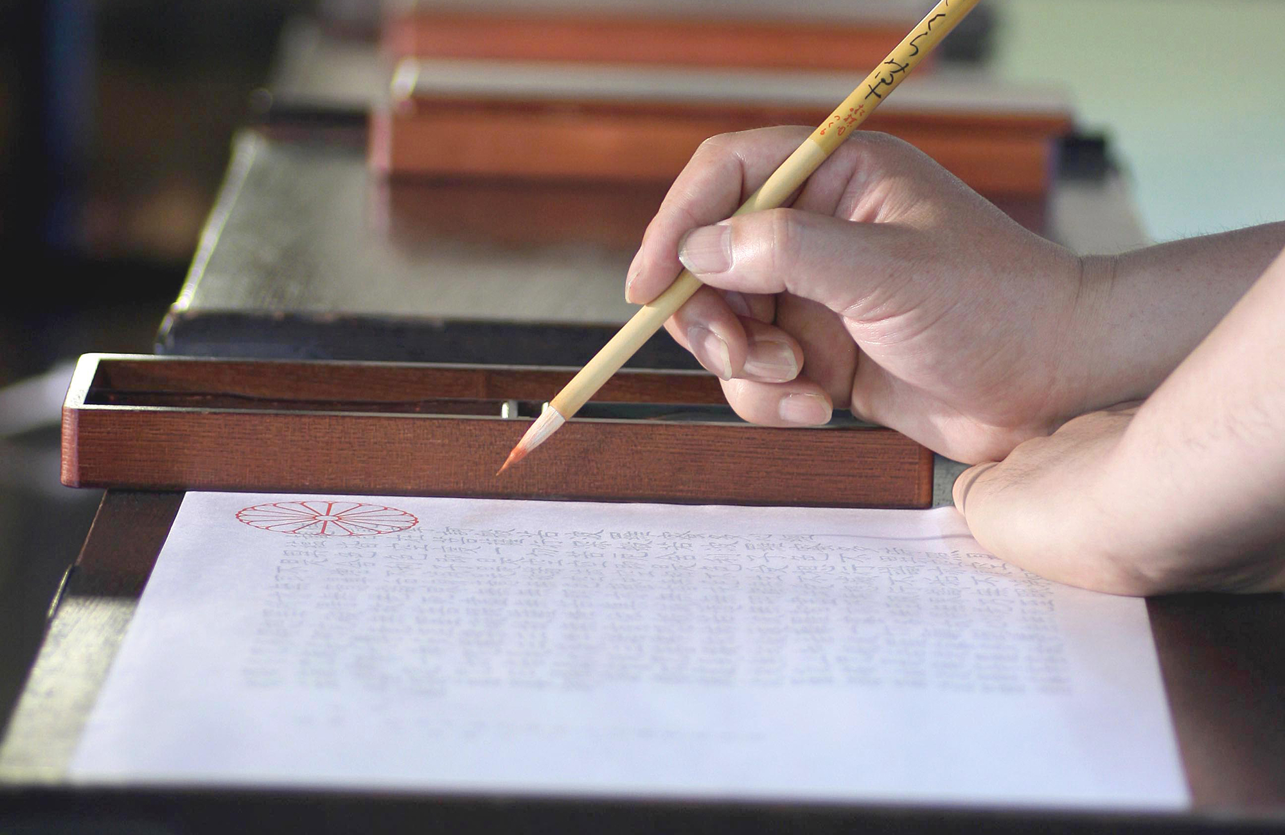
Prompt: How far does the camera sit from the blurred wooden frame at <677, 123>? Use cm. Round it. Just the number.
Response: 92

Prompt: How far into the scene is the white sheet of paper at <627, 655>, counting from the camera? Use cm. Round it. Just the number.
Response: 53

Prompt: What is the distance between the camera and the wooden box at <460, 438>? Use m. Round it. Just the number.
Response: 0.61

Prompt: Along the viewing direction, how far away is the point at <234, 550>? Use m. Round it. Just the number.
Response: 0.57

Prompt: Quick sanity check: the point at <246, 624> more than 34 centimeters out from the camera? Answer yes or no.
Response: yes

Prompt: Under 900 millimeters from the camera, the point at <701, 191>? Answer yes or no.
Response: yes

